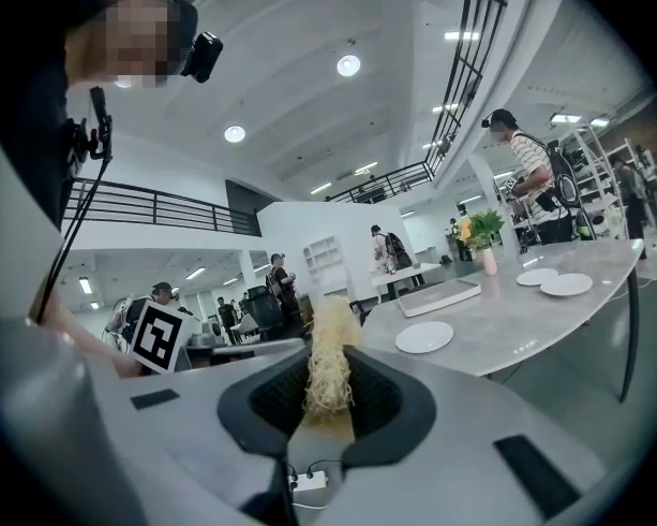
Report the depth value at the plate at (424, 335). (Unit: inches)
14.6

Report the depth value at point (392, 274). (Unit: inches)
61.8

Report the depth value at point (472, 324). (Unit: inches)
12.5

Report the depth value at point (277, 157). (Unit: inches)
196.1

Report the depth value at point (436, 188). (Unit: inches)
172.8

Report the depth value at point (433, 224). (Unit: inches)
186.0

